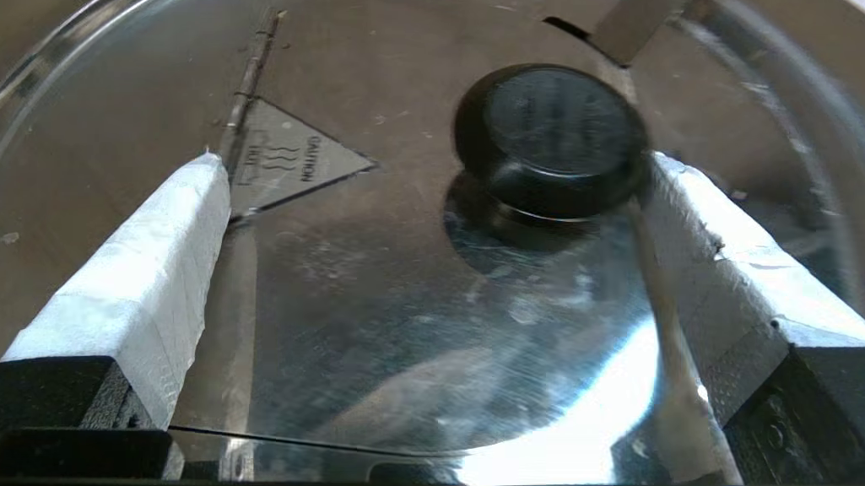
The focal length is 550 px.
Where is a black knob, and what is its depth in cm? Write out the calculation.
Position in the image: (550, 132)
Opposite edges: (455, 142), (647, 142)
Size in pixels = 647 − 455 = 192 px
True size ≈ 4.1 cm
Depth = focal length × true size ÷ size in pixels = 550 × 4.1 ÷ 192 = 11.7 cm
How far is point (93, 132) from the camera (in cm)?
14.6
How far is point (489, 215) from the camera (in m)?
0.130
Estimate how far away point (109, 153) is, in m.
0.142
